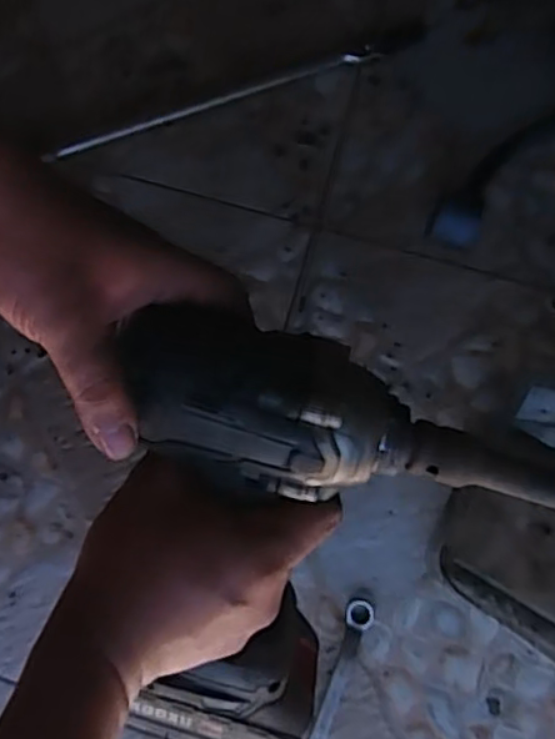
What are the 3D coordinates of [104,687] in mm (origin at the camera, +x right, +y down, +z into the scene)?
(-69, 123, 300)

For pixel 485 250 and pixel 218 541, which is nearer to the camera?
pixel 218 541

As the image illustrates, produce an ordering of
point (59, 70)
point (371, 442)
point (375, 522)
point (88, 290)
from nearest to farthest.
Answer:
point (88, 290)
point (371, 442)
point (375, 522)
point (59, 70)

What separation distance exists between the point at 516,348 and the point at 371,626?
23.9 cm

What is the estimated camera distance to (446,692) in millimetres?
541

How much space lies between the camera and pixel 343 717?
1.757ft

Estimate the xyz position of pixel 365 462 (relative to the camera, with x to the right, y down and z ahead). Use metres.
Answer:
(0.036, 0.037, 0.309)

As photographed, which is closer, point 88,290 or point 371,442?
point 88,290

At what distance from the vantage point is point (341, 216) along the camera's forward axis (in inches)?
24.15

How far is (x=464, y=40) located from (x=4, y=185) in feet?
1.759

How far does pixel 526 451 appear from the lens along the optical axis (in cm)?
57.8

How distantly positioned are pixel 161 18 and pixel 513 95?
335mm

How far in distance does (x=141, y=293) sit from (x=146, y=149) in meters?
0.364

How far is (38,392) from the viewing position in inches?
22.68

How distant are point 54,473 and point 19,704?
279mm

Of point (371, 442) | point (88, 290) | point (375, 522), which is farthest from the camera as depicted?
point (375, 522)

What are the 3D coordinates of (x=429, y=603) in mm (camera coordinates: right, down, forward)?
(107, 163, 552)

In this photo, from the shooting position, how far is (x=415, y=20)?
649 mm

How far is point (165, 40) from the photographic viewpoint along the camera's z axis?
2.104ft

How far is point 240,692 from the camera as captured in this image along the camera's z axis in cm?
38.5

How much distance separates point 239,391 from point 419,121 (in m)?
0.429

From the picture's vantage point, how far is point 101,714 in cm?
29.4

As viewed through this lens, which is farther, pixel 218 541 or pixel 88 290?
pixel 218 541
